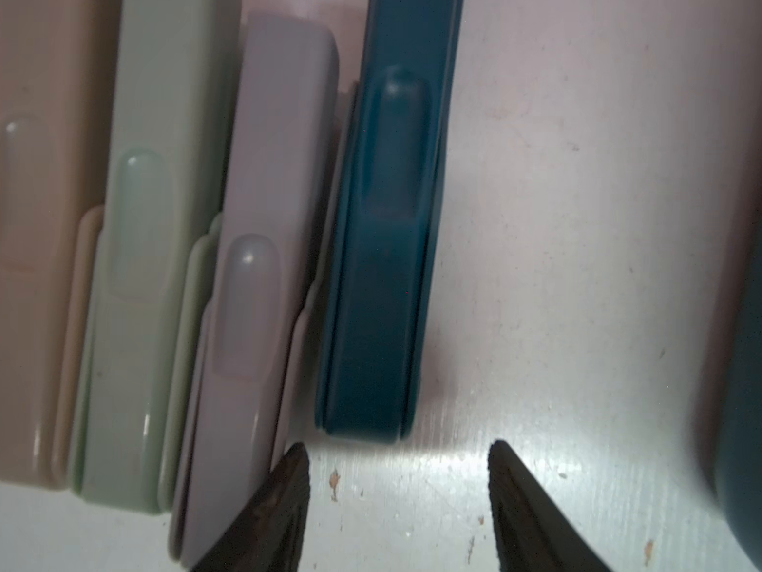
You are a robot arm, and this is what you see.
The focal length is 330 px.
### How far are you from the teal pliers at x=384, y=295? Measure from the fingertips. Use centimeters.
roughly 4.9 centimeters

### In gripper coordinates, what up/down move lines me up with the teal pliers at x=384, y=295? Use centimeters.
up by 4.8 centimeters

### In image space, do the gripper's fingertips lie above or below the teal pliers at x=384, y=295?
below

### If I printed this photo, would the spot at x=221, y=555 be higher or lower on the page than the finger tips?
lower

